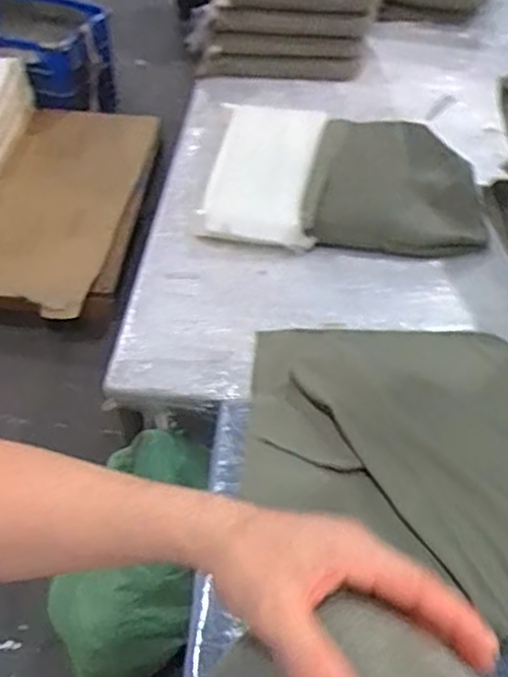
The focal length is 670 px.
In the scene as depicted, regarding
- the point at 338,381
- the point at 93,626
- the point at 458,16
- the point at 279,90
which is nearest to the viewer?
the point at 338,381

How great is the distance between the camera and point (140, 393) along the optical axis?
3.691 ft

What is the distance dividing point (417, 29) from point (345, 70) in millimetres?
307

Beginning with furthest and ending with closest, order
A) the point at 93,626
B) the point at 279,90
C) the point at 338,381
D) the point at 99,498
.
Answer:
the point at 279,90 > the point at 93,626 > the point at 338,381 > the point at 99,498

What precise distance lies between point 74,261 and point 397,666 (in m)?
2.038

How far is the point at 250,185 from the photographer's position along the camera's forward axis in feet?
4.842

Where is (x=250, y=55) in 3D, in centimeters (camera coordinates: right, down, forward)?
(-0.9, -78.5, 188.5)

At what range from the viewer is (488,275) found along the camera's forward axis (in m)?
1.306

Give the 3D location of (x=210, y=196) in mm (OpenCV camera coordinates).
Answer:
(-92, -302, 1439)

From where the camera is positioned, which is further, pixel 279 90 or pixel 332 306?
pixel 279 90

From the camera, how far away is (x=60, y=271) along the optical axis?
2.172 metres

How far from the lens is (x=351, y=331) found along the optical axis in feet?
3.890

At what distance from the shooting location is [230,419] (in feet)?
3.481

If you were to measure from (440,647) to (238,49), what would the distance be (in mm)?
1805

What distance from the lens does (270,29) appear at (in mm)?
1847

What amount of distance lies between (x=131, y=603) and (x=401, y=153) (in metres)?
1.110

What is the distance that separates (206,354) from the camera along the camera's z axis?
116.9 centimetres

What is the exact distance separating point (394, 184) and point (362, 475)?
743 millimetres

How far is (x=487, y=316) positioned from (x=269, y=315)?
1.326 feet

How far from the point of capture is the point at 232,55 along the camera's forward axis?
1.891m

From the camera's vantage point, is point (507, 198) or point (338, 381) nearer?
point (338, 381)

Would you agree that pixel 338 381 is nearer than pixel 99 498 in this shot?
No

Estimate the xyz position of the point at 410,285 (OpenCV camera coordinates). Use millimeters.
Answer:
(304, -102, 1297)
